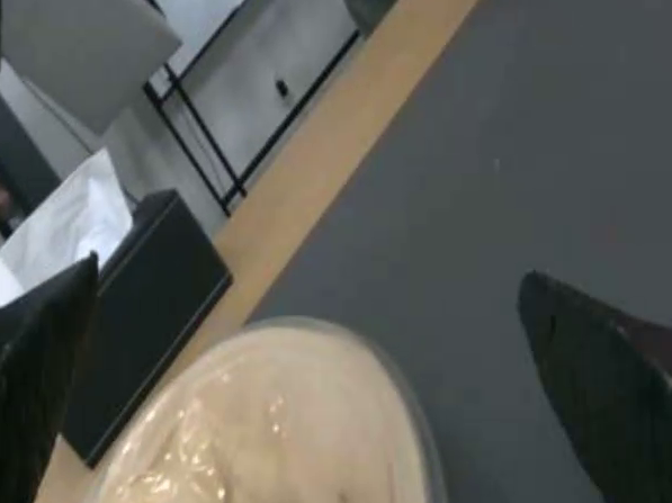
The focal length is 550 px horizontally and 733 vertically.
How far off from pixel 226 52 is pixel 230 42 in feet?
0.15

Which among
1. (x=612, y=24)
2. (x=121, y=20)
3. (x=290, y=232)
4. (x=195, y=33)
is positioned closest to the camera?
(x=612, y=24)

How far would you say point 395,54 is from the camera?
2.284 ft

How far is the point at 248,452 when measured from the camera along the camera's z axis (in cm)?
27.2

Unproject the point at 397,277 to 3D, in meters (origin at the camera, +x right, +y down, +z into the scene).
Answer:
(0.041, 0.014, 0.384)

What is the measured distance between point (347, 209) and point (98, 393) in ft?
0.87

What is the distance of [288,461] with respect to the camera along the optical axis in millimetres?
255

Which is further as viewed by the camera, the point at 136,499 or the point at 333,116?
the point at 333,116

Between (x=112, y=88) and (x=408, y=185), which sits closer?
(x=408, y=185)

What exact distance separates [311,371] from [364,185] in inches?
11.21

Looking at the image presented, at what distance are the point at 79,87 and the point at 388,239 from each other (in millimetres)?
1602

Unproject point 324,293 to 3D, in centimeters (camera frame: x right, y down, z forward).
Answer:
(-1.0, 2.5, 43.0)

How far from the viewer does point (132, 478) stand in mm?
275

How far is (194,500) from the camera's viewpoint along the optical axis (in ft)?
0.89

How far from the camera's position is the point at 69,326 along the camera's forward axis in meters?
0.10

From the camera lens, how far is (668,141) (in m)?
0.30

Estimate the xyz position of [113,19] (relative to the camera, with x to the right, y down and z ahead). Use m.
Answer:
(-0.656, -0.512, 1.551)

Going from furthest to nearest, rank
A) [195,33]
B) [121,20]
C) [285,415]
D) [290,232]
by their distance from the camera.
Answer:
[195,33] > [121,20] > [290,232] > [285,415]

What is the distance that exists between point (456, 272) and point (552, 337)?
0.754 feet

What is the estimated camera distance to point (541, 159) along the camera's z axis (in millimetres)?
366

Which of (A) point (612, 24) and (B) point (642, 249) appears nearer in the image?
(B) point (642, 249)

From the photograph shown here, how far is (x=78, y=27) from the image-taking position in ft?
5.11

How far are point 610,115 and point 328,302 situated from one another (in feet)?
0.67
